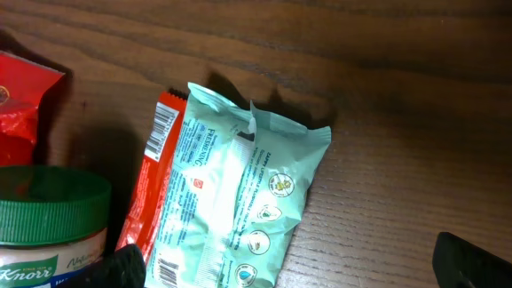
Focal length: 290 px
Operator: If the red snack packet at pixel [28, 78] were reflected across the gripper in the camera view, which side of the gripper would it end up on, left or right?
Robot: right
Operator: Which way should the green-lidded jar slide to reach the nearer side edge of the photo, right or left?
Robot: left
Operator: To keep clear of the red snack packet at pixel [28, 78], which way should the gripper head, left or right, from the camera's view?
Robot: right
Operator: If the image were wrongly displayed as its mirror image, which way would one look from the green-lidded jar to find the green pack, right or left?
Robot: left
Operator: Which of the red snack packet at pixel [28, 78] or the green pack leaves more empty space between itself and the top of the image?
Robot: the green pack
